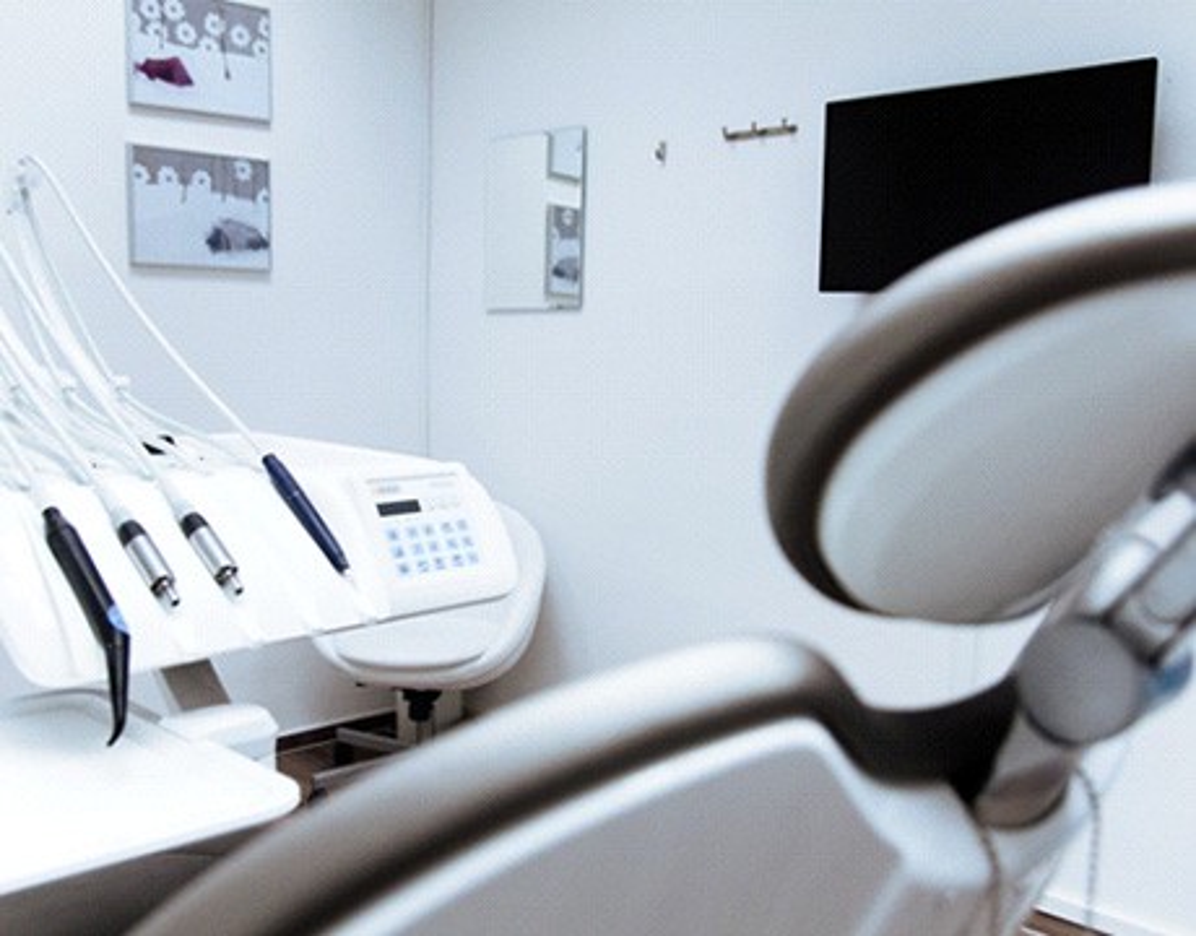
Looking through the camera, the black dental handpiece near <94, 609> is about 1.65 m away.
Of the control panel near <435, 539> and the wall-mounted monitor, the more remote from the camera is the wall-mounted monitor.
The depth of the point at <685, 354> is 3.26 m.
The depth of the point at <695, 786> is 1.08 m.
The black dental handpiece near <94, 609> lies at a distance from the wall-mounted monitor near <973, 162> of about 1.57 m.
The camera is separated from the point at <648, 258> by 3.31 m.
